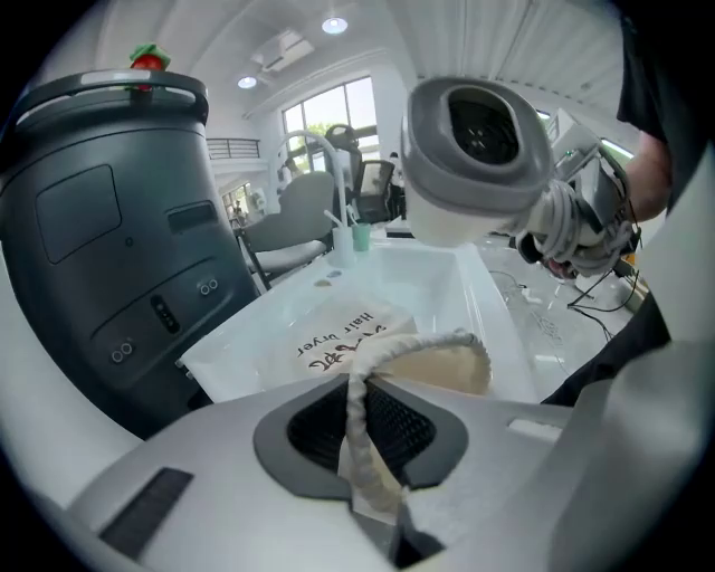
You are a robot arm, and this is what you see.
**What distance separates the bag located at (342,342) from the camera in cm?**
18.1 centimeters

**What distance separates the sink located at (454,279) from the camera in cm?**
43.9 centimeters

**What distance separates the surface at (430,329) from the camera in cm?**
45.2 centimeters

